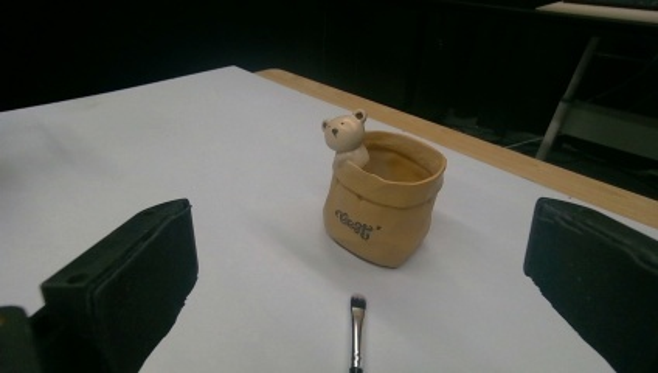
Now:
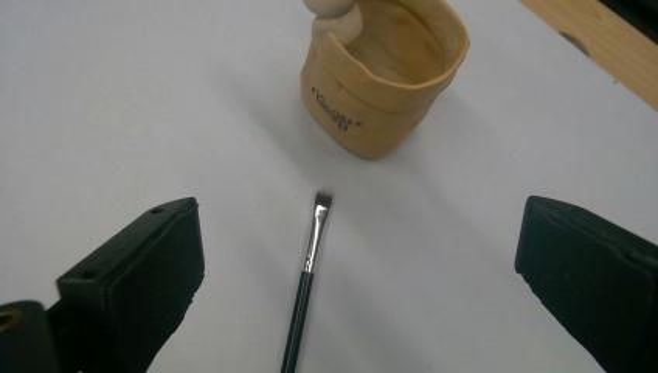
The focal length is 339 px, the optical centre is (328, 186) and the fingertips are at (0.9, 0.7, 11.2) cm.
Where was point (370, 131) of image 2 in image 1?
[388, 233]
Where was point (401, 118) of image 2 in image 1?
[411, 215]
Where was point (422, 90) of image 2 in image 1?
[423, 186]
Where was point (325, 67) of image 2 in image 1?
[346, 187]
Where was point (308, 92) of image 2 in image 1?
[331, 218]
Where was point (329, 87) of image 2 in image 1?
[351, 203]
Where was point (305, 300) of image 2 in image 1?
out of view
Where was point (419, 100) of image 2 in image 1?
[422, 196]
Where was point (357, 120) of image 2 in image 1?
[377, 224]
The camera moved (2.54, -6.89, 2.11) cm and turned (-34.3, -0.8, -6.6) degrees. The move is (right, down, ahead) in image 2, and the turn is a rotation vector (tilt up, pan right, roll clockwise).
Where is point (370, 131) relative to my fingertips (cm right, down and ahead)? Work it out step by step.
In image 1: (388, 233)
Lens distortion: small
Corrected for the turn = (388, 233) rotated by (34.3, 0.8, 6.6) degrees = (406, 26)
Parallax in y = 26 - 131 = -105 px
Pixels from centre = 26 - 186 = -160 px
Depth = (focal length · move down - pixels from centre · move ahead) / parallax = (339 · (-6.89) - (-160) · 2.11) / (-105) = (-2335.71 - (-337.6)) / (-105) = -1998.11 / (-105) = 19.0 cm
Right of the camera = (x - centre x) · depth / focal length = (370 - 328) · 19.0 / 339 = 2.4 cm
Down from the camera = (y - centre y) · depth / focal length = (131 - 186) · 19.0 / 339 = -3.1 cm
From the fingertips = (right, down, depth) - fingertips = (2.4, -3.1, 19.0) - (0.9, 0.7, 11.2) = (1.5, -3.8, 7.8) cm
Between the fingers? no
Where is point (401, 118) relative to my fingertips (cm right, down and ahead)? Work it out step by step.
In image 1: (411, 215)
Lens distortion: small
Corrected for the turn = (411, 215) rotated by (34.3, 0.8, 6.6) degrees = (436, 7)
Parallax in y = 7 - 118 = -111 px
Pixels from centre = 7 - 186 = -179 px
Depth = (focal length · move down - pixels from centre · move ahead) / parallax = (339 · (-6.89) - (-179) · 2.11) / (-111) = (-2335.71 - (-377.69)) / (-111) = -1958.02 / (-111) = 17.6 cm
Right of the camera = (x - centre x) · depth / focal length = (401 - 328) · 17.6 / 339 = 3.8 cm
Down from the camera = (y - centre y) · depth / focal length = (118 - 186) · 17.6 / 339 = -3.5 cm
From the fingertips = (right, down, depth) - fingertips = (3.8, -3.5, 17.6) - (0.9, 0.7, 11.2) = (2.9, -4.2, 6.4) cm
Between the fingers? no
